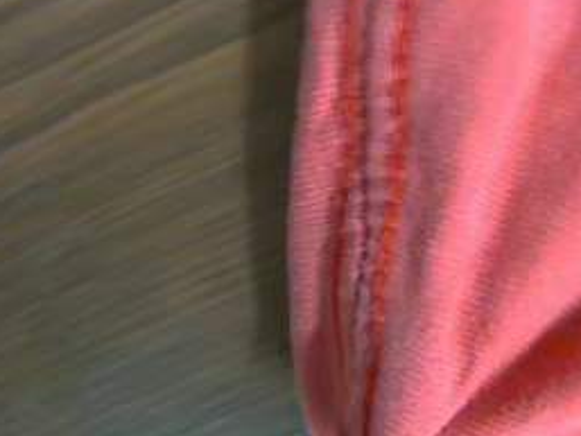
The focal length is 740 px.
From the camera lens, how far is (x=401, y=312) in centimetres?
8.9

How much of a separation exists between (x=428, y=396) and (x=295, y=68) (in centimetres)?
4.5

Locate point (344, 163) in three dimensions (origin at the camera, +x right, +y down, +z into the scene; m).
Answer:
(0.007, -0.007, 0.092)

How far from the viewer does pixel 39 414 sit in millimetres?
109

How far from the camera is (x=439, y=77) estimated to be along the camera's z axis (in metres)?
0.089

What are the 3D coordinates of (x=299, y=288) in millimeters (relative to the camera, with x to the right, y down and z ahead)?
(1, 9, 94)

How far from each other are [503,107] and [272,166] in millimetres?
31

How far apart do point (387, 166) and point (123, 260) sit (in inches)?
1.55

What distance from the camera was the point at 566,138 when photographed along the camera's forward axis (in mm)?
89

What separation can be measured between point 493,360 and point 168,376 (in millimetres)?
45

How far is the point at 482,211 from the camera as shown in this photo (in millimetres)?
89

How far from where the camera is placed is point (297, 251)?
0.094 meters

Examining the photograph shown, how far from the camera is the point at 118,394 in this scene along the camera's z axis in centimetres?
10.6

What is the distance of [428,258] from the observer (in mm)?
90

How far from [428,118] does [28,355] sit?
0.213ft

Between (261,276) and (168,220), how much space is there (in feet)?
0.048

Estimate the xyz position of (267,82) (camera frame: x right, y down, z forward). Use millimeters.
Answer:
(-3, -18, 98)

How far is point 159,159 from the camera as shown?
102 millimetres
